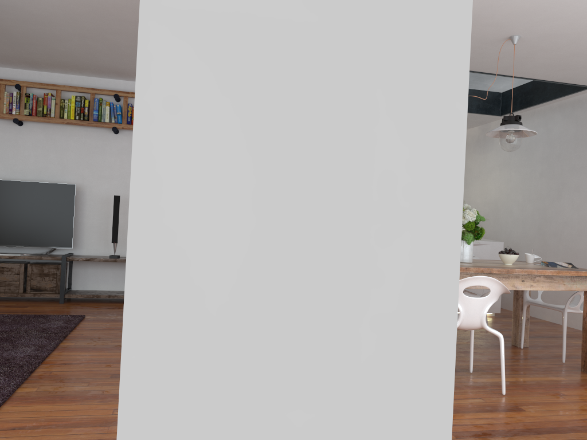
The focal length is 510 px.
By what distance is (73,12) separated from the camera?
3931 millimetres

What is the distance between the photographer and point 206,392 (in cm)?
113

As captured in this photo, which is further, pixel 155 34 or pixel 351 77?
pixel 351 77

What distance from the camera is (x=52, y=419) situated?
2.36 metres

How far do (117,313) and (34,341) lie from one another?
51.9 inches

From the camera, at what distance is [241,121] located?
3.74 ft

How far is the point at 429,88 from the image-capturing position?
1241 millimetres

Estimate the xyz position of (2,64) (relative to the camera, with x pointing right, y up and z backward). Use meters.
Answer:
(-3.11, 1.66, -5.43)

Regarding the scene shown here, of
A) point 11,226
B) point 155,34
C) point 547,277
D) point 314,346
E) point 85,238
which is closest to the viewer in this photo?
point 155,34

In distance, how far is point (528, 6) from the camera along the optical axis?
11.3ft

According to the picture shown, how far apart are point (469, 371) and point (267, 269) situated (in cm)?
285

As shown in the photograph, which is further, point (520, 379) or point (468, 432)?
point (520, 379)

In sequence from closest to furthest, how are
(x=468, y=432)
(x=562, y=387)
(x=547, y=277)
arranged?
(x=468, y=432) → (x=562, y=387) → (x=547, y=277)

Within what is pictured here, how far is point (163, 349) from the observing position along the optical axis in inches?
43.5

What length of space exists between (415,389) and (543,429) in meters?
1.73

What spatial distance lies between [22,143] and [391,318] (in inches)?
218

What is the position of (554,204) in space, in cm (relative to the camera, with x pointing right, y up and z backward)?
(297, 18, -579)

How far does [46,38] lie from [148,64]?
4.15 m

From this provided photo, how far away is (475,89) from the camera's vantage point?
6539mm

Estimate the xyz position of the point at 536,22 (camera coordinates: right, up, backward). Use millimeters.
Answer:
(1753, 1430, -3671)

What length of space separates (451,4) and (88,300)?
530cm

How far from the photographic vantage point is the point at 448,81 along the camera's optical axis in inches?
49.3

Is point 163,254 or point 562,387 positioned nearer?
point 163,254
